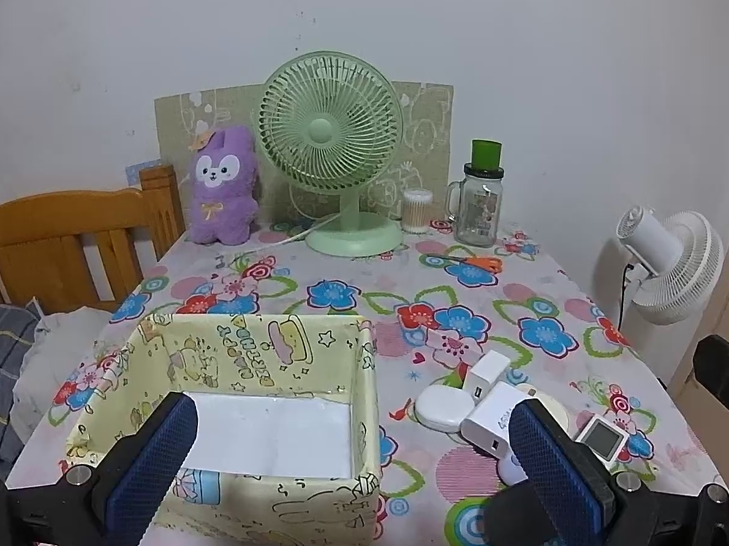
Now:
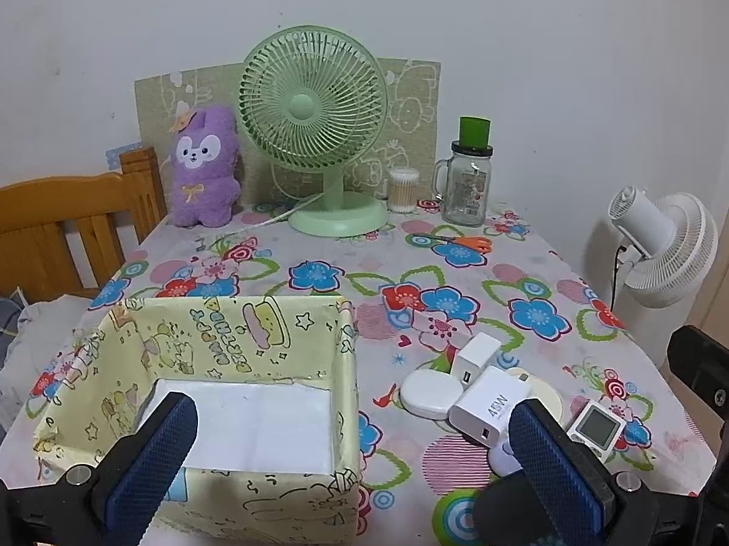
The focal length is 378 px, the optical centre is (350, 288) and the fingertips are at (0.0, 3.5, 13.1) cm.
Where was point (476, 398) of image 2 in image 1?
[486, 411]
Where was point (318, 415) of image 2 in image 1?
[337, 428]
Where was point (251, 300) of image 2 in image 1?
[276, 318]
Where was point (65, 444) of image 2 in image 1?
[97, 450]
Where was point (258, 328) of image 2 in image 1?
[282, 344]
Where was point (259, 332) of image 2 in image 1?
[283, 348]
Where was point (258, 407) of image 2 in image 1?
[279, 419]
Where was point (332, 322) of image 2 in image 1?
[352, 340]
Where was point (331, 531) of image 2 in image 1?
[351, 533]
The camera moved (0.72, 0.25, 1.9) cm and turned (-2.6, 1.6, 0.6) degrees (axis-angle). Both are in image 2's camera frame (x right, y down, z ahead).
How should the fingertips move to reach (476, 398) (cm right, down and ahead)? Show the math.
Match in image 1: (486, 411)
Lens distortion: too large to triangulate
Depth ≈ 27.3 cm
Right of the camera ≈ 9.7 cm
Down from the camera ≈ 8.5 cm
From the fingertips = (right, down, depth) − fingertips = (9.7, 8.5, 27.3) − (0.0, 3.5, 13.1) = (9.7, 5.0, 14.2) cm
Is that point where the fingertips would close? no
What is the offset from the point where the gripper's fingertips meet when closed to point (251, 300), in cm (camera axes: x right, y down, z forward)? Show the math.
Match in image 1: (276, 318)
Lens distortion: too large to triangulate
Depth ≈ 27.9 cm
Right of the camera ≈ -7.5 cm
Down from the camera ≈ 1.0 cm
From the fingertips = (right, down, depth) − fingertips = (-7.5, 1.0, 27.9) − (0.0, 3.5, 13.1) = (-7.5, -2.5, 14.8) cm
Is that point where the fingertips would close? no
